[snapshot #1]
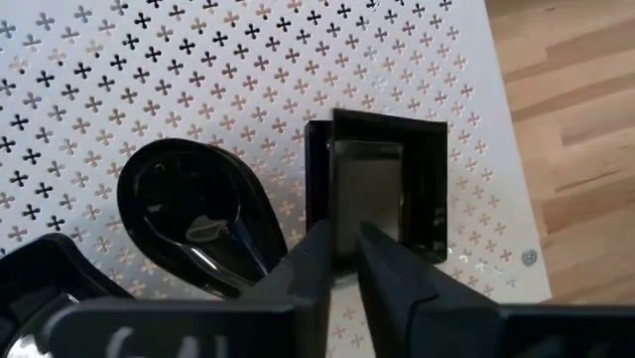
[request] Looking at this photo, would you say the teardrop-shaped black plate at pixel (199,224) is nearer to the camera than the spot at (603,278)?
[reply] yes
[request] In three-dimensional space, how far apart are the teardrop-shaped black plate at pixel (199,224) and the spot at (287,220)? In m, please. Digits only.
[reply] 0.045
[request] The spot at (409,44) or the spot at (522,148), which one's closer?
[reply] spot at (409,44)
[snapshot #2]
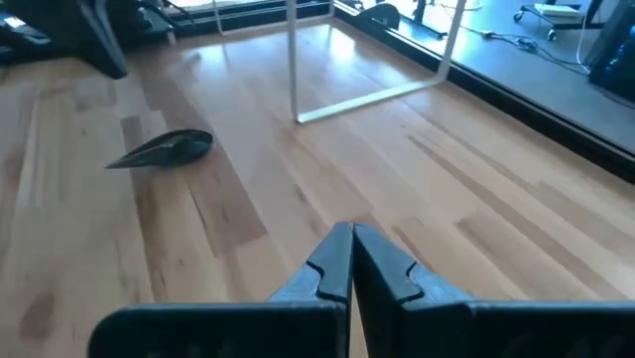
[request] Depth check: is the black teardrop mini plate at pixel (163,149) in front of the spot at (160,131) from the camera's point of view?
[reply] yes
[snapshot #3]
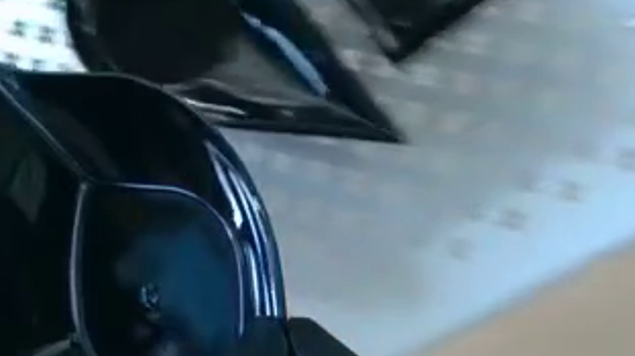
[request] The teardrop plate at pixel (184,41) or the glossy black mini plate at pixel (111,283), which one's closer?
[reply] glossy black mini plate
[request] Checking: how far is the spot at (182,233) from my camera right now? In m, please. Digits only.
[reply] 0.133
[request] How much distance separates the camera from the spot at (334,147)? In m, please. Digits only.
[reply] 0.195
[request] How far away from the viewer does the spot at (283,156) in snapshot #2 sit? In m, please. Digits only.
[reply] 0.323
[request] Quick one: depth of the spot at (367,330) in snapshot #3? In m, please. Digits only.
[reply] 0.188
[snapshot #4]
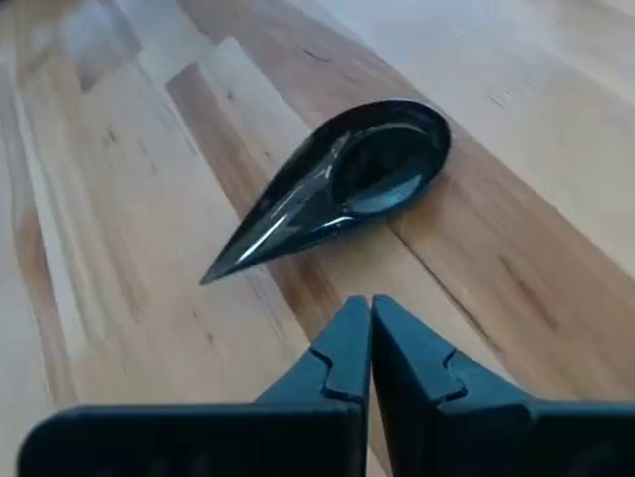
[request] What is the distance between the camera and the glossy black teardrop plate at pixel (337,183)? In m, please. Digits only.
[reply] 0.152
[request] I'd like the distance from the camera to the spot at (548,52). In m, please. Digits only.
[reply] 0.158
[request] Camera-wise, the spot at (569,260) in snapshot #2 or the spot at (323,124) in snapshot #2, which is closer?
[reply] spot at (569,260) in snapshot #2
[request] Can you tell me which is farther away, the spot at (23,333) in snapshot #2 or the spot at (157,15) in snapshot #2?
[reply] spot at (157,15) in snapshot #2
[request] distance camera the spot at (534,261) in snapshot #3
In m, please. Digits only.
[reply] 0.183
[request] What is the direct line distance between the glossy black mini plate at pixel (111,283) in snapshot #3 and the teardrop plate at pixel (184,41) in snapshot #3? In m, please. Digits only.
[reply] 0.080
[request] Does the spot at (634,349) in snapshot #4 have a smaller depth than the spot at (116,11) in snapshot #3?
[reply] yes
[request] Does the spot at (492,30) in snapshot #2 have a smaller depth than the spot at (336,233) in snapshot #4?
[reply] no
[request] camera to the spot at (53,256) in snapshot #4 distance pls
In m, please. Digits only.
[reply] 0.204
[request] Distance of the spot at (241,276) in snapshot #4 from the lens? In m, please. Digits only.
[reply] 0.163
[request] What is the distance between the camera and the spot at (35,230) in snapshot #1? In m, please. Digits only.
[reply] 0.145
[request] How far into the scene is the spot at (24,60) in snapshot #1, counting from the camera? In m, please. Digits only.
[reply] 0.141
